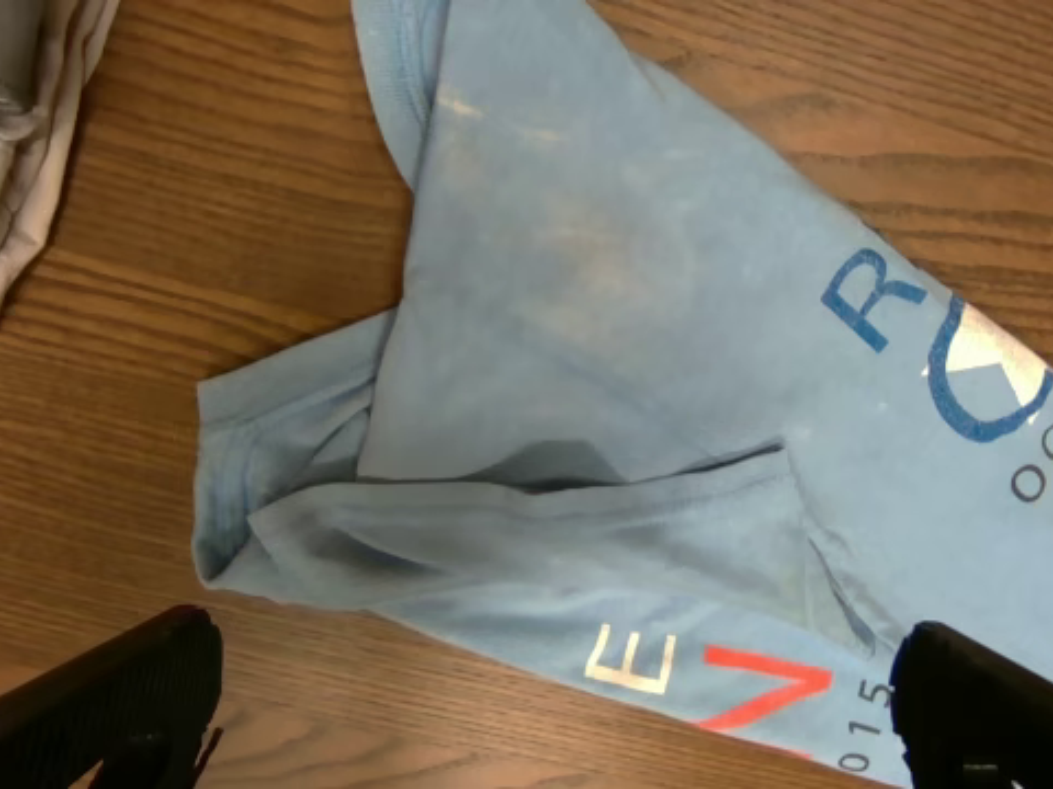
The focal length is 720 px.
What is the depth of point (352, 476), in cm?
26.1
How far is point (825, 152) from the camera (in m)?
0.255
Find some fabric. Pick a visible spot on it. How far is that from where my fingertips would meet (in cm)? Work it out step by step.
Where the fingertips would meet: pixel (554, 648), depth ≈ 9.5 cm
Fabric: pixel (674, 358), depth ≈ 26.3 cm
Forward = object depth - fingertip depth = 26.3 - 9.5 = 16.8 cm
Right of the fingertips ≈ 4.2 cm
Down from the fingertips ≈ -4.8 cm
Straight-line distance = √(forward² + right² + down²) = √(16.8² + 4.2² + (-4.8)²) = 18.0 cm
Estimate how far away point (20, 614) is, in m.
0.267
